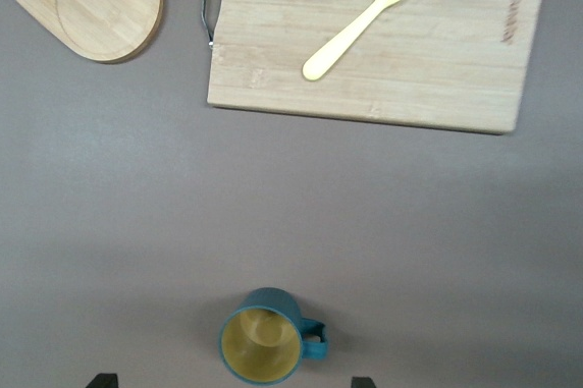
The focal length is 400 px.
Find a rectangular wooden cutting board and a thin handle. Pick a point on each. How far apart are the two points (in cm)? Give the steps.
Rectangular wooden cutting board: pixel (436, 63), depth ≈ 41.0 cm
Thin handle: pixel (328, 55), depth ≈ 41.6 cm
Gap across the image ≈ 11.3 cm
Depth gap = 41.6 - 41.0 = 0.6 cm
Straight-line distance = √(gap across the image² + depth gap²) = √(11.3² + 0.6²) = 11.3 cm
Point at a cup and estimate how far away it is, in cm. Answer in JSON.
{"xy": [267, 336], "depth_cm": 46.8}
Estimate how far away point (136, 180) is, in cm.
48.3
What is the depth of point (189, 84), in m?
0.462
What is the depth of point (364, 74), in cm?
42.0
